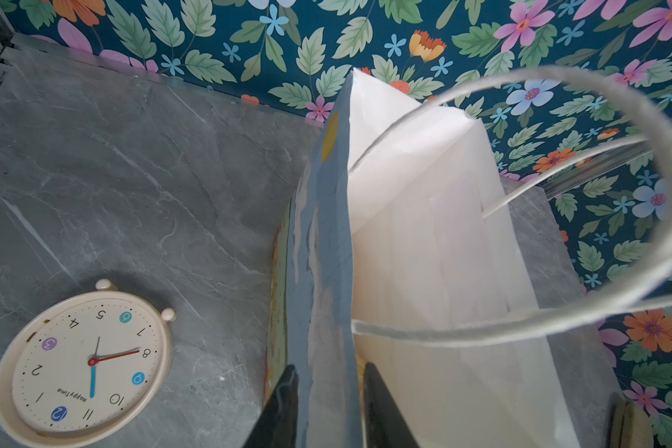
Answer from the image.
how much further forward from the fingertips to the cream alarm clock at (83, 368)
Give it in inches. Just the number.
4.0
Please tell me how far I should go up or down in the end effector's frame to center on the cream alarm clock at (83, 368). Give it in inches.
down by 5.0
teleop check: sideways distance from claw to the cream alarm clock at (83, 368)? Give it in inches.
left by 9.1
